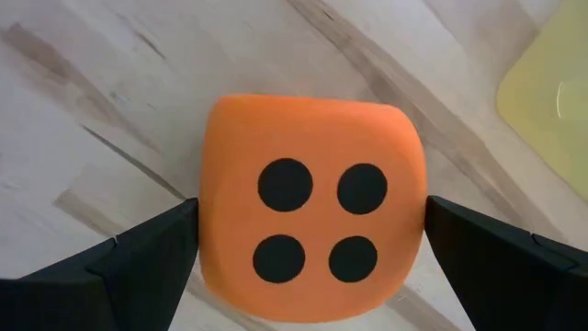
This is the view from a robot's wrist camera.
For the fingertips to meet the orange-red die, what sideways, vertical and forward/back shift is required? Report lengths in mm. 4 mm to the left, 12 mm up and 6 mm back
